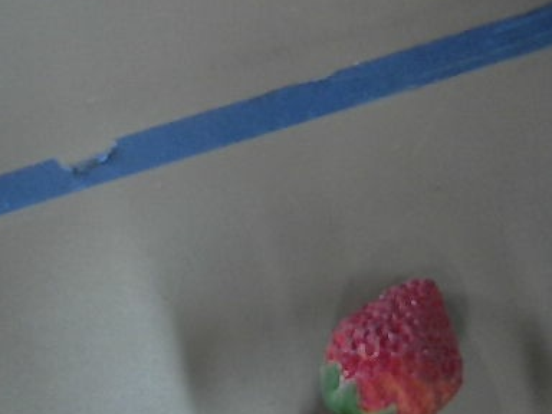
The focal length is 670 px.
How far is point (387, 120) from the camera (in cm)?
17.0
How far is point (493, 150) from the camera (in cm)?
17.0
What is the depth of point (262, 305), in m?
0.18
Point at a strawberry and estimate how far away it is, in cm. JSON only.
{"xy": [394, 361], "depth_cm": 15.1}
